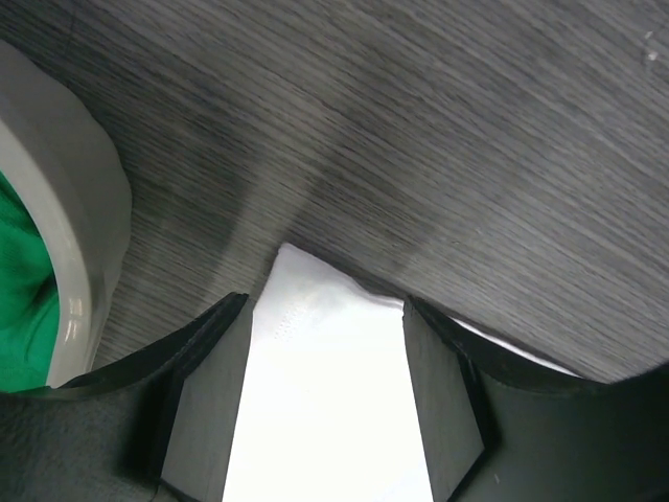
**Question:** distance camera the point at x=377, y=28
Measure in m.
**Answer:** 0.127 metres.

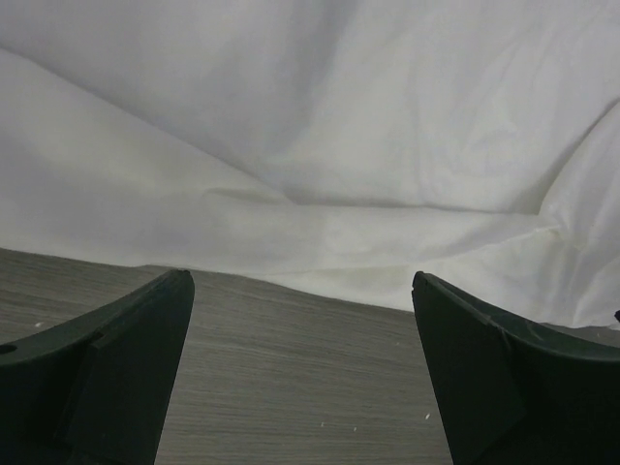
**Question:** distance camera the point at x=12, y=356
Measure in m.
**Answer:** 0.068 metres.

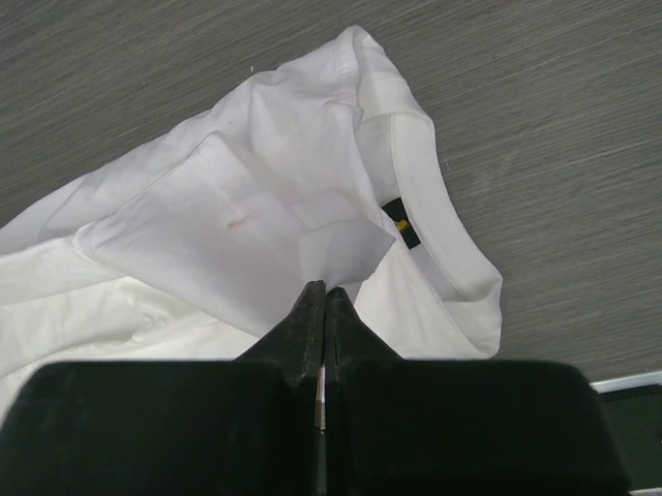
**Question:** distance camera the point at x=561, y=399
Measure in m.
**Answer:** 0.033 metres.

